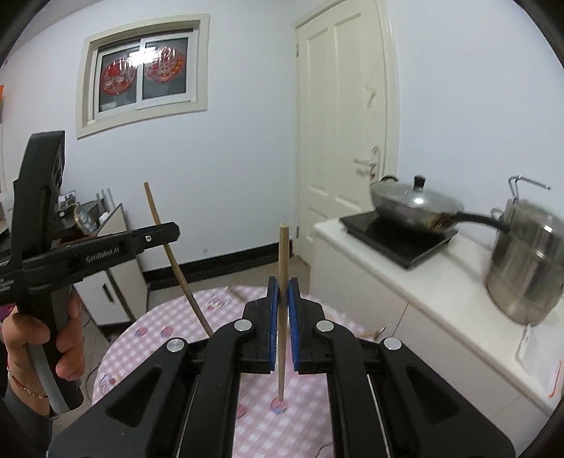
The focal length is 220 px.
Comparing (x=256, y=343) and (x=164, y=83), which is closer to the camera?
(x=256, y=343)

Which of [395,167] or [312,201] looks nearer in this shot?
[395,167]

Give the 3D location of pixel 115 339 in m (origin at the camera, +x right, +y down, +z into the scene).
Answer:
(-1.064, 0.701, 0.960)

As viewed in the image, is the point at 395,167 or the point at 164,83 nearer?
the point at 395,167

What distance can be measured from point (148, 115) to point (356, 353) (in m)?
1.69

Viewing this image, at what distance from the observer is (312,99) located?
1325 mm

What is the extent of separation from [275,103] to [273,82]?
17.5 centimetres

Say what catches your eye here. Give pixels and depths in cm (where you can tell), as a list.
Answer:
- lidded steel pot [529, 260]
- lidded wok [412, 206]: 47.2 cm

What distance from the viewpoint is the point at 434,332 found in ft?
1.08

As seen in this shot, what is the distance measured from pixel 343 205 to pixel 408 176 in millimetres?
513

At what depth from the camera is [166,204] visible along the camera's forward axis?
1459 mm

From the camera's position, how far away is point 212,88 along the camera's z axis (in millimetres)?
1281

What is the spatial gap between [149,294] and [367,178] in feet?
5.73

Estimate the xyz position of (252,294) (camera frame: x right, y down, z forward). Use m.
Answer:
(-0.069, 0.158, 0.515)

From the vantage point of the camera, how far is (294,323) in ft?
0.28

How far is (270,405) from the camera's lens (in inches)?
10.27

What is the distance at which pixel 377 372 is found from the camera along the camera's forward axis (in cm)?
6.1

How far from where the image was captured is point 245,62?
1.28 m
